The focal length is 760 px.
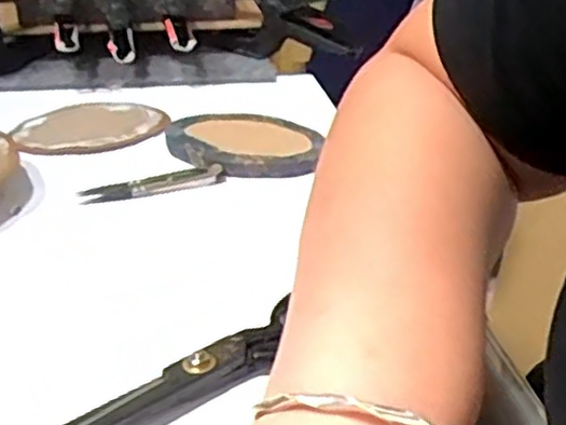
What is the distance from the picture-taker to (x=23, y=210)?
0.521m

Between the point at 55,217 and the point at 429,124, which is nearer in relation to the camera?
the point at 429,124

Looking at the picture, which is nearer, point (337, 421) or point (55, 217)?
point (337, 421)

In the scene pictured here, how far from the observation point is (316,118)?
0.815 meters

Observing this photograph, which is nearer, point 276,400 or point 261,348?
point 276,400

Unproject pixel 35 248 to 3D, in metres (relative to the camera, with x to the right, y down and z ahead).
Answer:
(-0.172, 0.025, 0.532)

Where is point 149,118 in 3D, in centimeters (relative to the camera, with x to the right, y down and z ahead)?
(-11.4, -8.1, 65.3)

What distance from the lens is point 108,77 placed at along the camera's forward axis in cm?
74.8

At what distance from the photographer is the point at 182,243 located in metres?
0.586

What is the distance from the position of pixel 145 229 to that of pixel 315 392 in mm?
367

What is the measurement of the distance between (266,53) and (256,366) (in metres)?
0.474

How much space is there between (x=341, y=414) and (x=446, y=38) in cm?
18.9

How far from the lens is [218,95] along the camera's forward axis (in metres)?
0.754

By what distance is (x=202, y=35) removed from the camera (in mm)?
782

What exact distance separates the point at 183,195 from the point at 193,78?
0.221m

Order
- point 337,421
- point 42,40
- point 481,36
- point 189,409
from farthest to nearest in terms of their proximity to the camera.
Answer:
point 42,40 → point 189,409 → point 481,36 → point 337,421

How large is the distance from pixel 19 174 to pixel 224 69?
0.934 ft

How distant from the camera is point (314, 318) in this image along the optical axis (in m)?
0.243

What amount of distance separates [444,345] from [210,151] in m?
0.379

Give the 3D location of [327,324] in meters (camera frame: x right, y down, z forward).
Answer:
(0.014, 0.035, 0.234)

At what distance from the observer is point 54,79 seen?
2.444 feet

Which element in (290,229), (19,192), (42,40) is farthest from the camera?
(42,40)

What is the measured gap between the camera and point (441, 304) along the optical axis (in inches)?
9.40
